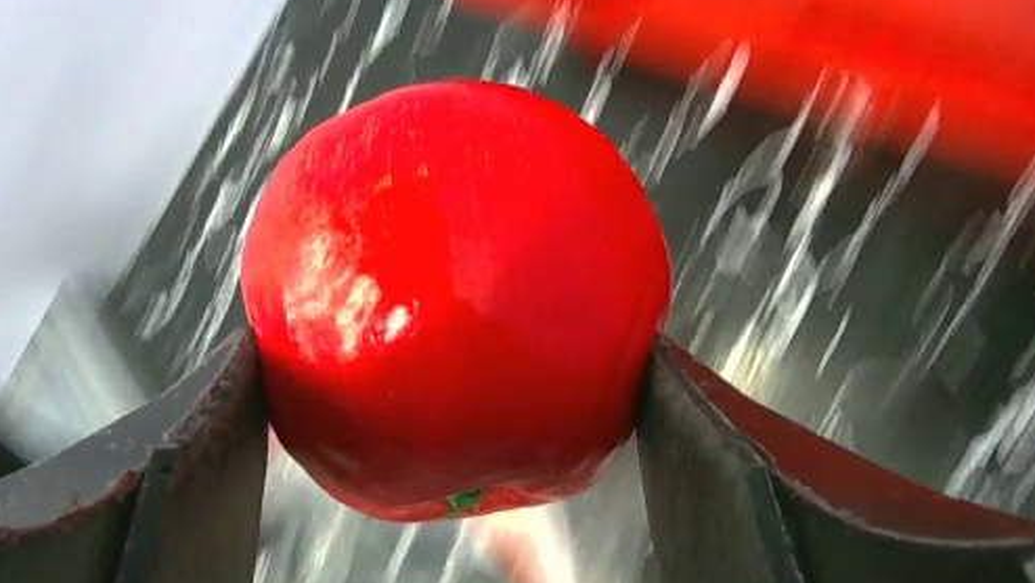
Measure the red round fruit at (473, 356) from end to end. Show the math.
Physical size ≈ 6.9 cm
Edges: (412, 86), (507, 505)
Apparent size = sqrt((507 - 412)^2 + (505 - 86)^2) = 430 px
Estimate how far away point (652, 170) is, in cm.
41.8
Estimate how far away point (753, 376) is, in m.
0.367
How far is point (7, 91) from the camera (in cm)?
58.5
